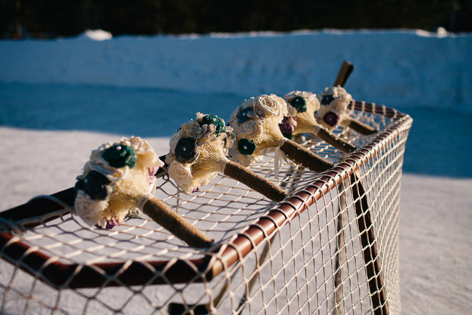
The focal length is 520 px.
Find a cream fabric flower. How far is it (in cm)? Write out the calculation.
Location: (90, 209)
Edges: (76, 196), (105, 223)
Span in the image = √((105 − 76)² + (223 − 196)²) = 40 px
Real span ≈ 7.4 cm
Distance from the camera = focal length × real span ÷ span in the image = 520 × 7.4 ÷ 40 = 96.2 cm
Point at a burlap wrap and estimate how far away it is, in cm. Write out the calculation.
Location: (175, 223)
Edges: (146, 202), (208, 247)
Span in the image = √((208 − 146)² + (247 − 202)²) = 77 px
Real span ≈ 13.8 cm
Distance from the camera = focal length × real span ÷ span in the image = 520 × 13.8 ÷ 77 = 93.2 cm
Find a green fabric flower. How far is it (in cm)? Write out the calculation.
Location: (94, 186)
Edges: (75, 182), (113, 189)
Span in the image = √((113 − 75)² + (189 − 182)²) = 39 px
Real span ≈ 6.8 cm
Distance from the camera = focal length × real span ÷ span in the image = 520 × 6.8 ÷ 39 = 90.7 cm
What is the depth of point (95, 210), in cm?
95.8
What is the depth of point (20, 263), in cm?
83.2
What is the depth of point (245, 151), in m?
1.29
